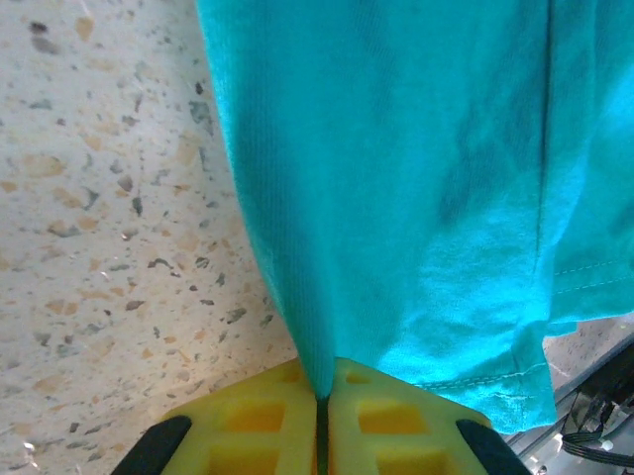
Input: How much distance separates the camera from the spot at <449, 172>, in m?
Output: 0.09 metres
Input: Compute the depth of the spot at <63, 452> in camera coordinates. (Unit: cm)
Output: 7 centimetres
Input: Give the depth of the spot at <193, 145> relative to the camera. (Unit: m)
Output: 0.06 metres
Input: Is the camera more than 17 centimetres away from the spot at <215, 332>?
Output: No
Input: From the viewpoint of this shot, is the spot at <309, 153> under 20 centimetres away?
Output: Yes
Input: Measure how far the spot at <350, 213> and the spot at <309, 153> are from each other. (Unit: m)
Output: 0.02 metres
